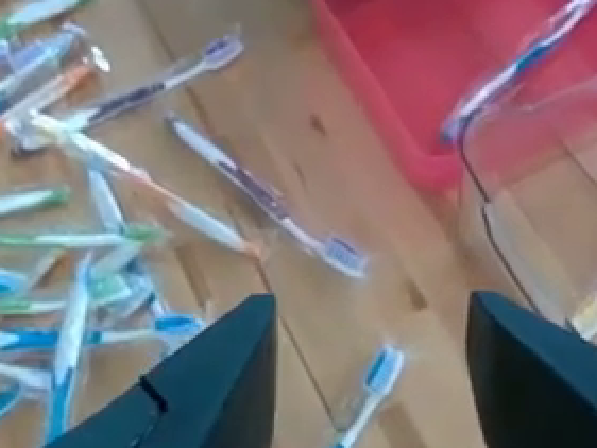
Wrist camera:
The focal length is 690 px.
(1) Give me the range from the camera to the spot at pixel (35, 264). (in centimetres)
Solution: about 46.0cm
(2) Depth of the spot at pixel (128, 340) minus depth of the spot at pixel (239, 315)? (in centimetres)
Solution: about 33.1cm
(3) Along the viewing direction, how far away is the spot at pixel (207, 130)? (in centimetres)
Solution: about 50.0cm
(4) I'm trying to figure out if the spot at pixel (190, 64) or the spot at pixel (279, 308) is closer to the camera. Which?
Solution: the spot at pixel (279, 308)
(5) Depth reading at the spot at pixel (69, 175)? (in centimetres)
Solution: about 49.0cm
